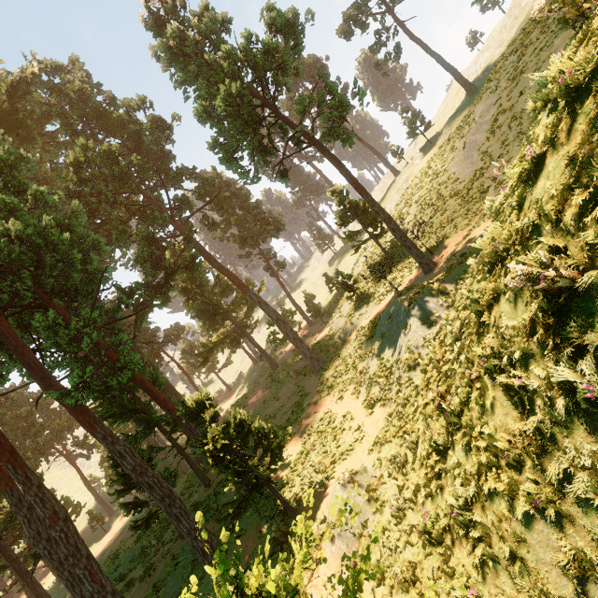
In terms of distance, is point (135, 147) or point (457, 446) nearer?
point (457, 446)

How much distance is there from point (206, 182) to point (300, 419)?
21.3 metres

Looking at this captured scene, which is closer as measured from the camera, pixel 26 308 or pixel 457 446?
pixel 457 446

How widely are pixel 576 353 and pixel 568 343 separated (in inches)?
5.8

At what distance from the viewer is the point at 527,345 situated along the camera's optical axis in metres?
4.64

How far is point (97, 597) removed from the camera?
11938 millimetres

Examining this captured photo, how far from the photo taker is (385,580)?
728 centimetres

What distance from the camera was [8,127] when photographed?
24531 millimetres

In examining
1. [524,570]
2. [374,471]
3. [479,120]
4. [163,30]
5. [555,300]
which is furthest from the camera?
[479,120]

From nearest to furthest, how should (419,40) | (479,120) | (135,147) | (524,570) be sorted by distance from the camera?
(524,570) < (479,120) < (135,147) < (419,40)

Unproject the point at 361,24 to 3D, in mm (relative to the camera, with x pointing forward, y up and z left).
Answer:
(39406, 36143, -8189)

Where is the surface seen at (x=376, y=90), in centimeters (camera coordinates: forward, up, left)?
(7338, 5125, -1892)

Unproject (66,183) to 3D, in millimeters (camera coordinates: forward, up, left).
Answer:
(16547, 6386, 12850)

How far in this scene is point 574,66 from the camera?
10.9 ft

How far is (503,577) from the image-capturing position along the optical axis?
5141 mm

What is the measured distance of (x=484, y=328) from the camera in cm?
630

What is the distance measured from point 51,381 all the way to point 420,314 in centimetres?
1605

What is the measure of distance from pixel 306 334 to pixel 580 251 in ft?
109

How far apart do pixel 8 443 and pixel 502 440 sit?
57.2ft

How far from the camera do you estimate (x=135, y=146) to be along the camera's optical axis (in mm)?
26219

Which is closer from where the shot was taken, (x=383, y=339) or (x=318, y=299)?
(x=383, y=339)

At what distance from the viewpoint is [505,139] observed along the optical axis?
65.5ft

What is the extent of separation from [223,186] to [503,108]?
28.7m
